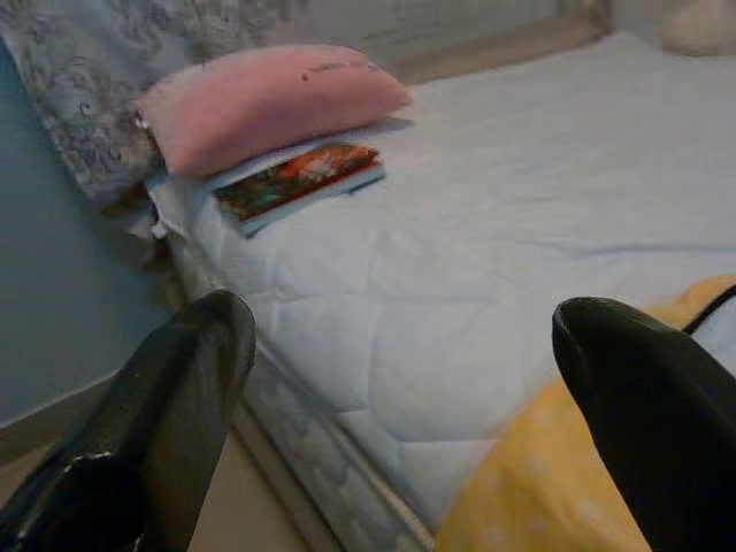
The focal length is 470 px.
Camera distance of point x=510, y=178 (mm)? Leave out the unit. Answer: 555
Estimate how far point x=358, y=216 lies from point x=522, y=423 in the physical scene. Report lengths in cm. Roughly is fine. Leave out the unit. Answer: 31
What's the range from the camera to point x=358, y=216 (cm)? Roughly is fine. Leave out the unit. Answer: 52
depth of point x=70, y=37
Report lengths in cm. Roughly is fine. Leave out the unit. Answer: 72
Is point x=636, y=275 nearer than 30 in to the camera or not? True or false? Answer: true
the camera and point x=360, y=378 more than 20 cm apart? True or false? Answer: true
